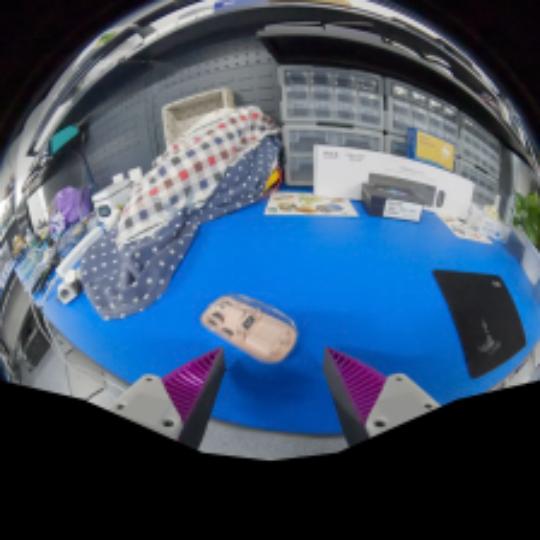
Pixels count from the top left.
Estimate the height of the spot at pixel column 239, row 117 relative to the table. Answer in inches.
Its height is 9.1 in.
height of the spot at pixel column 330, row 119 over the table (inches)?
It's 8.6 in up.
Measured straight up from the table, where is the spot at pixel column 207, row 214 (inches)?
Its height is 0.8 in.
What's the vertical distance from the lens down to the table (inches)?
It's 7.8 in up.
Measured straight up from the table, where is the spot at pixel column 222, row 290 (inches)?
Its height is 0.0 in.
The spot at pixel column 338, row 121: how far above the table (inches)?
Its height is 8.5 in.
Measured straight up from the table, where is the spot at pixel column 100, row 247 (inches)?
Its height is 1.9 in.
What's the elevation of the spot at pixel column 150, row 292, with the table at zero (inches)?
It's 0.8 in up.
